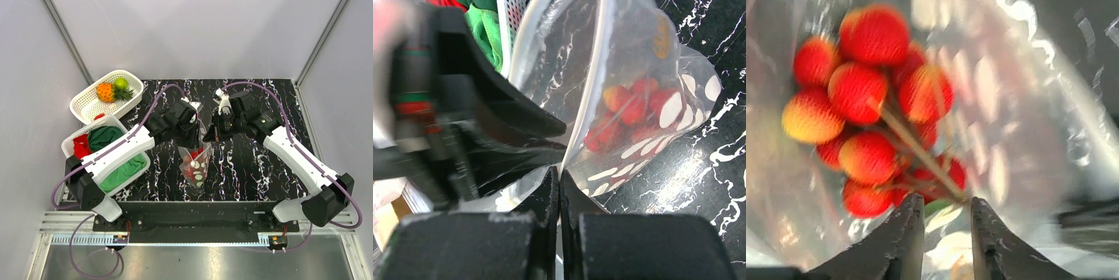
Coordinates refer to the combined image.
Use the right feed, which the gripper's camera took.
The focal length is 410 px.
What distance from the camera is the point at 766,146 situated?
316 millimetres

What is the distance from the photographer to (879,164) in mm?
270

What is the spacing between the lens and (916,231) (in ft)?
0.39

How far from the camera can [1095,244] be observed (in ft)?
0.36

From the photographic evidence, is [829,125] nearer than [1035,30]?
Yes

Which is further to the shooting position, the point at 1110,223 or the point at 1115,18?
the point at 1115,18

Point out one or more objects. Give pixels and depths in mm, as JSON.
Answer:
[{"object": "fake food", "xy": [870, 113], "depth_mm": 261}]

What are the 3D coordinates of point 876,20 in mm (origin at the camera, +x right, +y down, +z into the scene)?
(-35, -75, 258)

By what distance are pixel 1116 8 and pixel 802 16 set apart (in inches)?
11.15

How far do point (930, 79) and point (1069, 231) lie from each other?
0.17 metres

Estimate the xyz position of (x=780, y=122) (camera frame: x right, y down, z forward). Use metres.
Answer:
(-0.116, -0.013, 0.315)

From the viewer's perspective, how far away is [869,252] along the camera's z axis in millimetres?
87

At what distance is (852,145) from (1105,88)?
0.869 ft

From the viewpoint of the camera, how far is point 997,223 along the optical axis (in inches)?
4.24

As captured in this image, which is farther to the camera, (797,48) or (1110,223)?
(797,48)

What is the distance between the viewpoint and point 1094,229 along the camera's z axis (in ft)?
0.34

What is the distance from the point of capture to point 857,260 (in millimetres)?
82

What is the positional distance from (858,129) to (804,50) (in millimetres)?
66
